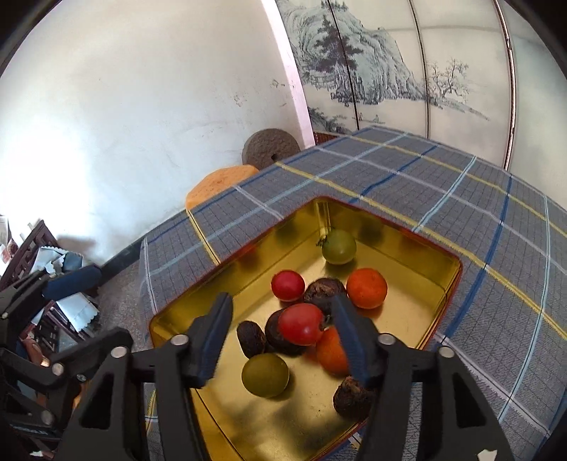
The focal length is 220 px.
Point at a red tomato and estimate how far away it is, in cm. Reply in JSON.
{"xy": [300, 324], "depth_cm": 14.5}
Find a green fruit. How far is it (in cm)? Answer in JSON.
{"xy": [264, 373], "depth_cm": 13.1}
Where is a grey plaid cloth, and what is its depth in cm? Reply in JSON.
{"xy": [439, 184], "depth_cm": 28.3}
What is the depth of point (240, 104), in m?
1.323
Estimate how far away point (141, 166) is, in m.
1.217
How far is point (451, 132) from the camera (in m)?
0.642
